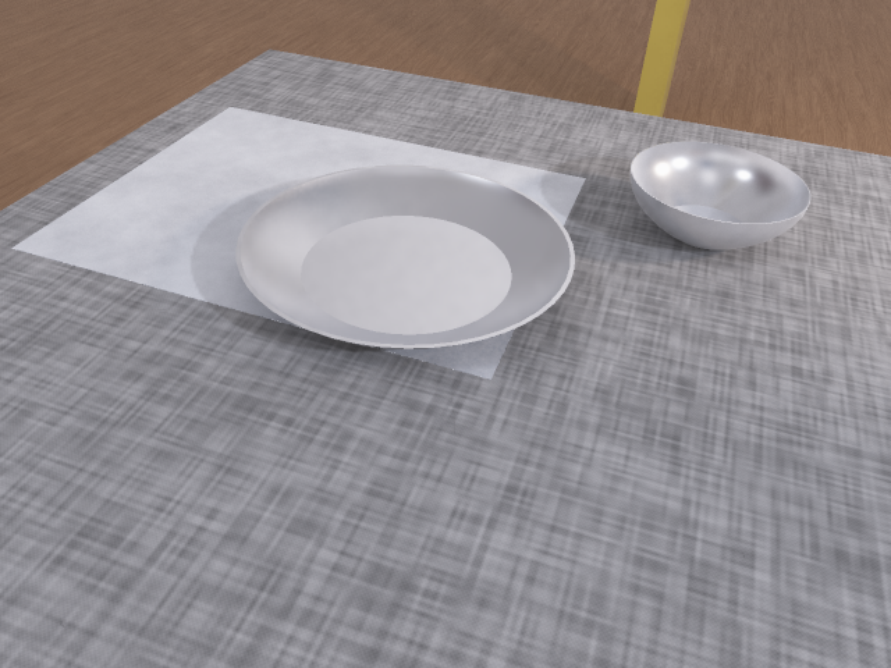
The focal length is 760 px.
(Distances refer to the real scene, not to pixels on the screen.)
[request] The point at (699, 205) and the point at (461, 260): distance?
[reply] 0.238 meters
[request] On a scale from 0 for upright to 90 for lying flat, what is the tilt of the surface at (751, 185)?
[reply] 40°
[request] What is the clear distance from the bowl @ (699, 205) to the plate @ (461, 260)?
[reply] 0.071 meters
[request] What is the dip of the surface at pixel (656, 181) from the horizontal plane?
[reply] 47°
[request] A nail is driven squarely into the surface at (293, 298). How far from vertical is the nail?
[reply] 27°
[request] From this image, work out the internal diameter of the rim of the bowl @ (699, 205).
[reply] 0.141 meters
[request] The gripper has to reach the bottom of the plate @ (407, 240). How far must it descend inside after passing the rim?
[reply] 0.025 meters
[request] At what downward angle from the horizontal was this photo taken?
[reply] 39°
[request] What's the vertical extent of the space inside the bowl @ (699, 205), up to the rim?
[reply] 0.044 meters
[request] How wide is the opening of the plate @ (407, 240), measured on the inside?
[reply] 0.241 meters
